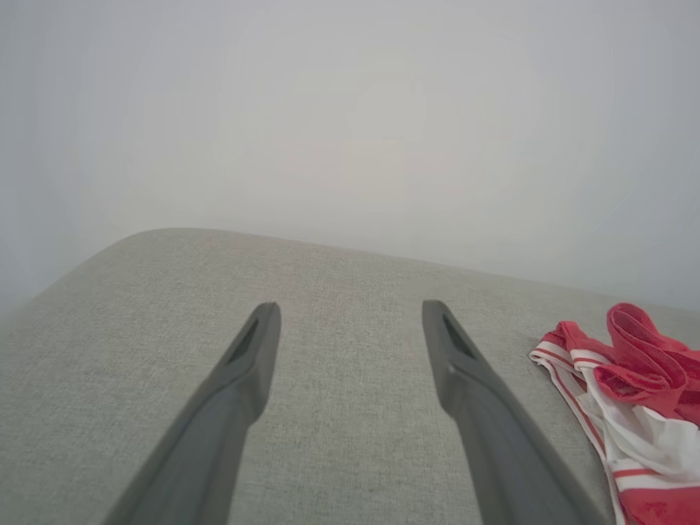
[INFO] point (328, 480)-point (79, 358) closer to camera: point (328, 480)
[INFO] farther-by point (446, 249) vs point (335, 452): 42.5 centimeters
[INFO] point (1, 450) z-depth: 19.5 centimeters
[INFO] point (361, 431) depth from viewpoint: 23.2 centimeters
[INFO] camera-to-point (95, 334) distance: 27.9 centimeters
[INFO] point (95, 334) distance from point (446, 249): 52.8 centimeters
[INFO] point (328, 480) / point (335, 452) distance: 1.7 centimeters
